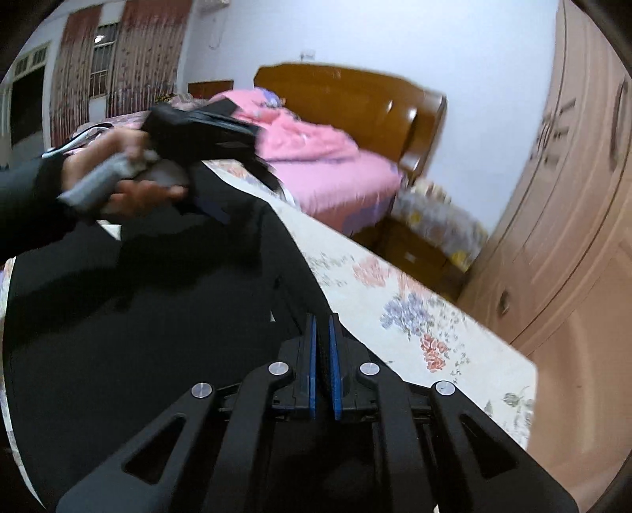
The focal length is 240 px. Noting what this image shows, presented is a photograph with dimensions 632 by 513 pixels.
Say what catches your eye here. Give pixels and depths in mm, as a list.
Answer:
- headboard [348, 103]: 1474 mm
- pants [157, 315]: 172 mm

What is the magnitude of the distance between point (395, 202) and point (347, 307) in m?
1.16

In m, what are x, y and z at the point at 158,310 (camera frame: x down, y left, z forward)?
(0.042, 0.137, 0.175)

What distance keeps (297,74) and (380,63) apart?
2.462ft

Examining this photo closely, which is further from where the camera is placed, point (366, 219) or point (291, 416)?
point (366, 219)

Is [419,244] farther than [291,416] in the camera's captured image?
Yes

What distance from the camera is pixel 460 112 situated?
3.777 ft

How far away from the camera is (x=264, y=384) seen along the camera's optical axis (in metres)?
0.07

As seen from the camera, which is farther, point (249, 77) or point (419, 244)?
point (249, 77)

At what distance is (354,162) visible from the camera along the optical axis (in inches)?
44.88

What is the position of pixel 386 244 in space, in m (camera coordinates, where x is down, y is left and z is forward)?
(-0.107, -0.427, 1.455)

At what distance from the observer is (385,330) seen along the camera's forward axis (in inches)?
9.19

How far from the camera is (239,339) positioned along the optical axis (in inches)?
6.98

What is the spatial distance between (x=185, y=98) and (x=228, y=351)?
3.94 meters

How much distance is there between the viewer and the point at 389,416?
2.12 inches

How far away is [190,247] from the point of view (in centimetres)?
22.8

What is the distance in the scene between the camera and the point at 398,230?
1.36m

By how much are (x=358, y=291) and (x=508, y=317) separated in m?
0.62
